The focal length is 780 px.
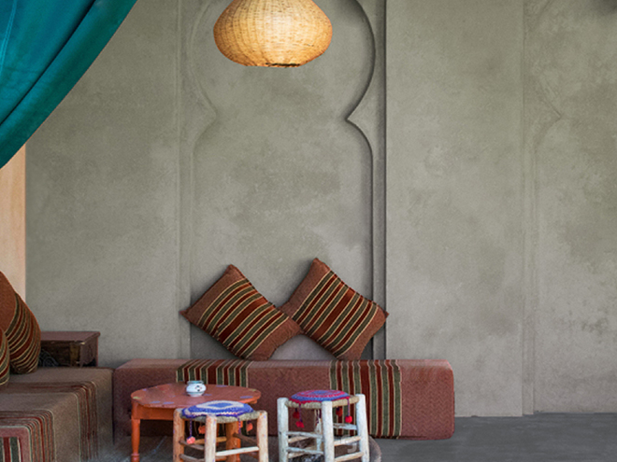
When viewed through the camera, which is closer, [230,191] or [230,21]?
[230,21]

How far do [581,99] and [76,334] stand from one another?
4311 mm

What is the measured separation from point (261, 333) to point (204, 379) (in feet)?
1.98

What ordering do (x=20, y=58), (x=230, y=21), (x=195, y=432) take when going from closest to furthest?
(x=20, y=58)
(x=230, y=21)
(x=195, y=432)

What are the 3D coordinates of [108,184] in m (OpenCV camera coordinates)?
(-1.55, -0.36, 6.01)

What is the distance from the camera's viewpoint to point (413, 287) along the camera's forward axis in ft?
19.4

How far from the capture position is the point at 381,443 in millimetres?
5272

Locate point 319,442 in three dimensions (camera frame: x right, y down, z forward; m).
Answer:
(0.06, 1.24, 4.58)

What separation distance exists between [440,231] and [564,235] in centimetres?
103

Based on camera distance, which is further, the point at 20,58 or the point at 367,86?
the point at 367,86

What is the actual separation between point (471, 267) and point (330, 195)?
47.9 inches

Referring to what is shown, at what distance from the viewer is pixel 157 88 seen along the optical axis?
5969mm

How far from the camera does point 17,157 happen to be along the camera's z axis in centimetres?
584

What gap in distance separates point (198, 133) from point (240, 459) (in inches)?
101

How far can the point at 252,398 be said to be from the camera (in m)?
4.63

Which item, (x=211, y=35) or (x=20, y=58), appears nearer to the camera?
(x=20, y=58)

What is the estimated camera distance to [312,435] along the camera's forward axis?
181 inches

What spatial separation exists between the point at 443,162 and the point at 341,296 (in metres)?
1.28

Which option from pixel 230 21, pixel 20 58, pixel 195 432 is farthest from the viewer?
pixel 195 432

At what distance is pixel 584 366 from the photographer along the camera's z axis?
6125 mm

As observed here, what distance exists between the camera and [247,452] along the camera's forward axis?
13.8ft

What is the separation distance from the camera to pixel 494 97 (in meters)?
5.87

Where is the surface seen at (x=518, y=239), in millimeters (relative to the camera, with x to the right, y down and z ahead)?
(1587, 63, 5891)
